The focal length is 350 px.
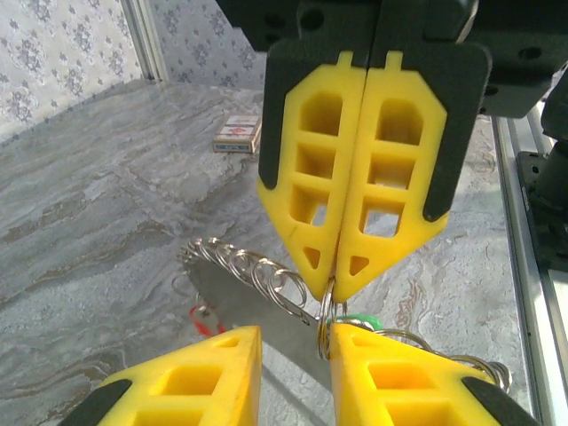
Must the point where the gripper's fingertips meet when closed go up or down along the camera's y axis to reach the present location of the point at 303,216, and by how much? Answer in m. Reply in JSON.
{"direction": "up", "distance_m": 0.034}

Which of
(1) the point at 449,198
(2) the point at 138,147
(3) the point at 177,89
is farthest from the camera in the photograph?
(3) the point at 177,89

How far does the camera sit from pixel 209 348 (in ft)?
0.252

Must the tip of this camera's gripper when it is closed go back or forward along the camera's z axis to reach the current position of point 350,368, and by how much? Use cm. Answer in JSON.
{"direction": "back", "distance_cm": 2.6}

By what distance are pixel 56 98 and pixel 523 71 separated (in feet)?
2.435

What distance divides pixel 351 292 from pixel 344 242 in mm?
14

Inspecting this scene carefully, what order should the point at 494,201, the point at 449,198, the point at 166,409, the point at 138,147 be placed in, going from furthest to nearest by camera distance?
the point at 138,147, the point at 494,201, the point at 449,198, the point at 166,409

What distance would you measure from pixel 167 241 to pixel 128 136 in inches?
10.67

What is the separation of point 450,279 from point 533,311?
0.065m

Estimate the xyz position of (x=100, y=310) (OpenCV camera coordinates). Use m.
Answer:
(-0.161, 0.083, 0.297)

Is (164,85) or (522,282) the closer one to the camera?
(522,282)

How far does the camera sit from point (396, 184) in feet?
0.309

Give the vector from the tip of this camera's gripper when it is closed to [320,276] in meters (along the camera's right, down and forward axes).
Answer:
(0.008, -0.018, 0.004)

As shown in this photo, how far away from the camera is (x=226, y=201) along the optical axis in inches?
16.01

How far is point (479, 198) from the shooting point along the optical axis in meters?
0.389

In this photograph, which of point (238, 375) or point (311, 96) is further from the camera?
point (311, 96)

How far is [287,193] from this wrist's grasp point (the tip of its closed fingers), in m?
0.040

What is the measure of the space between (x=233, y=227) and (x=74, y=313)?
16.3 centimetres

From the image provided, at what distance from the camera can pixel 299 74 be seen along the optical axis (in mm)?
88

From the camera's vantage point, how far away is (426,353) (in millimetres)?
72

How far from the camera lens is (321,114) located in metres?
0.095

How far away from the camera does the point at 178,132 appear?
1.786ft

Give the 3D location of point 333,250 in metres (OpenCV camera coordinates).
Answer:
(0.012, 0.010, 0.094)

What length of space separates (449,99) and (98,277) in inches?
13.34

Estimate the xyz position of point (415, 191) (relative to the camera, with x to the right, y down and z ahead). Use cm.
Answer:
(3.1, -0.5, 8.5)

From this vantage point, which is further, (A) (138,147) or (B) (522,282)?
(A) (138,147)

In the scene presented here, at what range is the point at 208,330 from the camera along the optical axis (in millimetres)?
278
